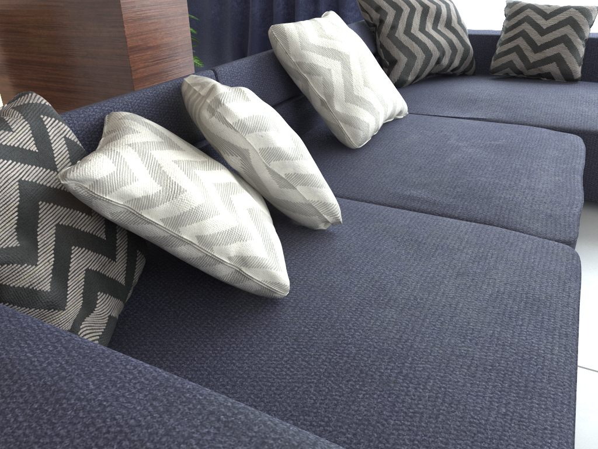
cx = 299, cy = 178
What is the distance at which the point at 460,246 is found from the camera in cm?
108

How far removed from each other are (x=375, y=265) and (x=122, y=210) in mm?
487

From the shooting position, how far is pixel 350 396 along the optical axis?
0.70 metres

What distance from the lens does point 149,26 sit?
2454 millimetres

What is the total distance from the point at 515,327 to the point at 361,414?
32 centimetres

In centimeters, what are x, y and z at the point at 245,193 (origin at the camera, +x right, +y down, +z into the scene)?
(-10, 3, 97)

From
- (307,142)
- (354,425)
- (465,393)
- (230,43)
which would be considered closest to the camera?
(354,425)

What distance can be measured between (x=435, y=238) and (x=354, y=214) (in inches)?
8.1

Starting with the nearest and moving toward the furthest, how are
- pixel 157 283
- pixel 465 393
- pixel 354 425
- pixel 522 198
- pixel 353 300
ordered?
pixel 354 425
pixel 465 393
pixel 353 300
pixel 157 283
pixel 522 198

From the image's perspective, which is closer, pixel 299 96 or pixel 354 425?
pixel 354 425

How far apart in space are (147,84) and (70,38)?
0.43 m

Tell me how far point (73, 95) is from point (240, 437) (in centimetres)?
256

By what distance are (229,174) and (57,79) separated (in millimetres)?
2058

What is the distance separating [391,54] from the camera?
2361 millimetres

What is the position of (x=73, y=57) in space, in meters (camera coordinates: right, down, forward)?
(-1.11, -0.60, 2.54)

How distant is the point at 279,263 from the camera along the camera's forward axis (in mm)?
908

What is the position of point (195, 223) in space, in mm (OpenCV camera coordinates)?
(-164, 71, 820)

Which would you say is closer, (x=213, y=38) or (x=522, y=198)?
(x=522, y=198)

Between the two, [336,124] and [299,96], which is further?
[299,96]

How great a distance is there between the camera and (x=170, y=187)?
0.82 m

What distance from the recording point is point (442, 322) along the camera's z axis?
842 millimetres

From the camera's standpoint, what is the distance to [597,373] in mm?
1154

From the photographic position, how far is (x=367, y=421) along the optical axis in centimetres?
67
